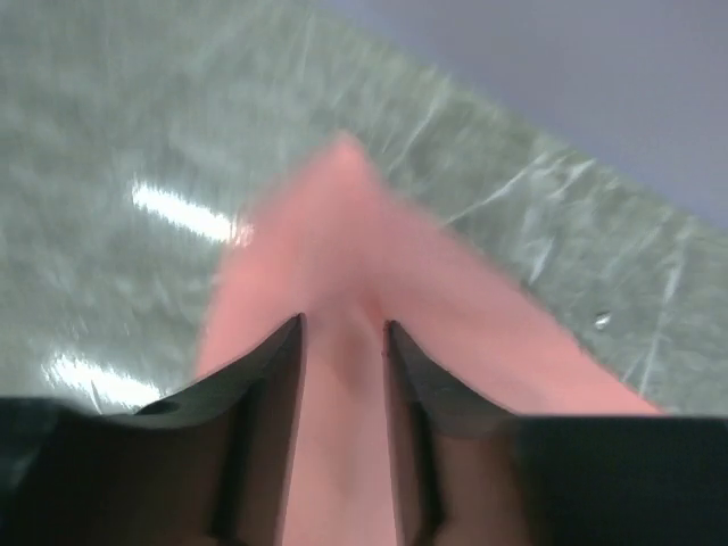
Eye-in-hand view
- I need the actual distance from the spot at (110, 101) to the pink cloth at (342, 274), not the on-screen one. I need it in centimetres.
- about 15.4 cm
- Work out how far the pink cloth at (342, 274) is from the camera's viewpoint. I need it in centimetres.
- about 25.7 cm
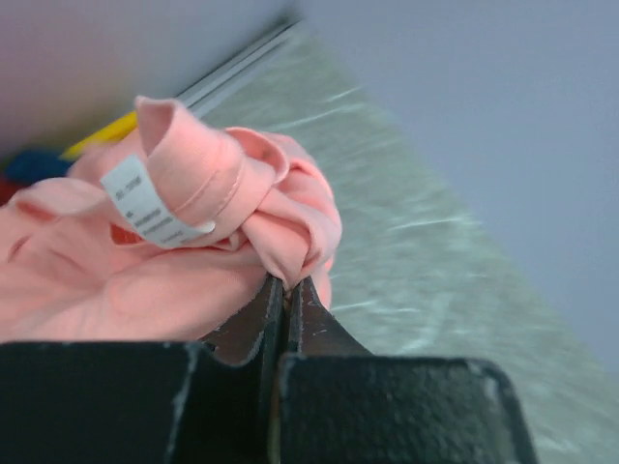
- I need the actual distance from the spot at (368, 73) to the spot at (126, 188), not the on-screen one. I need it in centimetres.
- about 58.9 cm
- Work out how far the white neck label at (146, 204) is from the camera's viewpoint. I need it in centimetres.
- about 12.5 cm
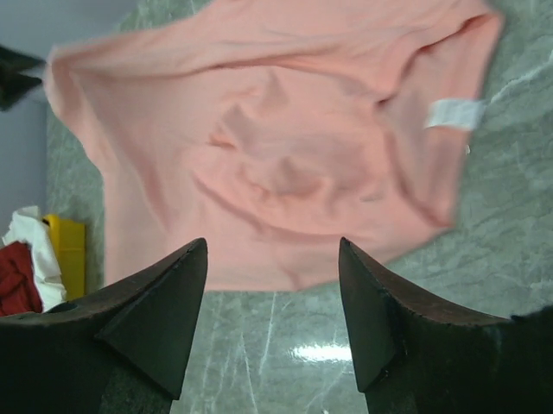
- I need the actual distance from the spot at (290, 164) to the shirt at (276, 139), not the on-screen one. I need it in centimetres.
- about 3.9 cm
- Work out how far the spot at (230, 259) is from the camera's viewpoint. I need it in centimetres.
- about 39.3 cm
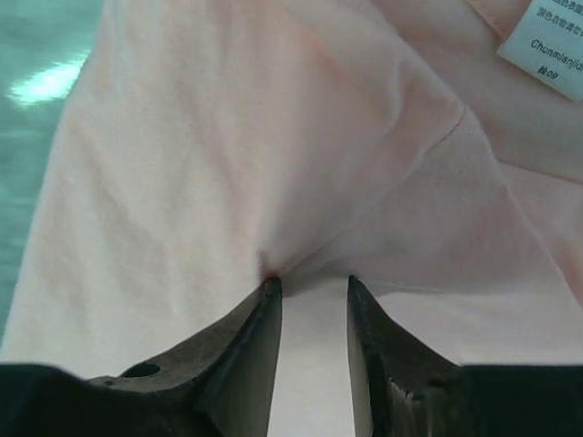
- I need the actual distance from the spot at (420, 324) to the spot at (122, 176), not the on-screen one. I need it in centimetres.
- about 11.0 cm
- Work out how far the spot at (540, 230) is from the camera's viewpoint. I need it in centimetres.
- about 13.7 cm
